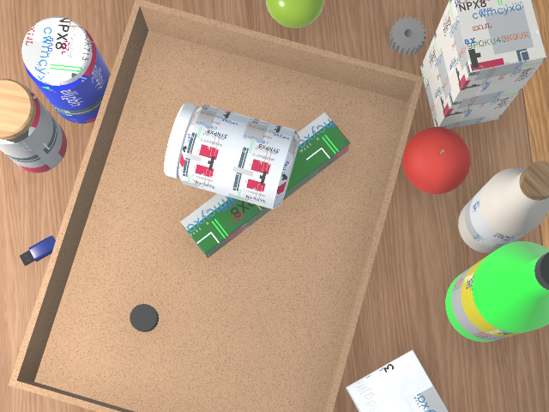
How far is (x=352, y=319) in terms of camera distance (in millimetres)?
991

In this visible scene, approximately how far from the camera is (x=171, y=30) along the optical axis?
3.601 feet

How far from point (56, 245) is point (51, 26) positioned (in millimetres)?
208

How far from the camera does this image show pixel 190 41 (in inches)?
43.95

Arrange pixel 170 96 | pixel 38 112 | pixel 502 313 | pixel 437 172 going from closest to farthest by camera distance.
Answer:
pixel 502 313
pixel 38 112
pixel 437 172
pixel 170 96

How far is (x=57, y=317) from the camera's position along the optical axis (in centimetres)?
106.5

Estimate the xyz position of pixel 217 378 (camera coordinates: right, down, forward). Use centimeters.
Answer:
(-5.8, 17.4, 105.3)

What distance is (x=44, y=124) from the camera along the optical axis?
99.1 cm

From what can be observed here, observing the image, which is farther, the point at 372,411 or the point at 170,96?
the point at 170,96

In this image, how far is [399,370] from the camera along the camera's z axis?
1031mm

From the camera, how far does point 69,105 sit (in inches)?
40.52

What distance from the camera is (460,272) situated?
3.525ft

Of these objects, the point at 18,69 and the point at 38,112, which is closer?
the point at 38,112

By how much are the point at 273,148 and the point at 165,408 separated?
28.8cm

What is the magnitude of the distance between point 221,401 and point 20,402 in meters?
0.204

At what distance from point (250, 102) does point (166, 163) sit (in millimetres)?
154

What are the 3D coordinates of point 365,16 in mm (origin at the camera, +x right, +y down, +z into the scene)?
(99, -204, 1125)
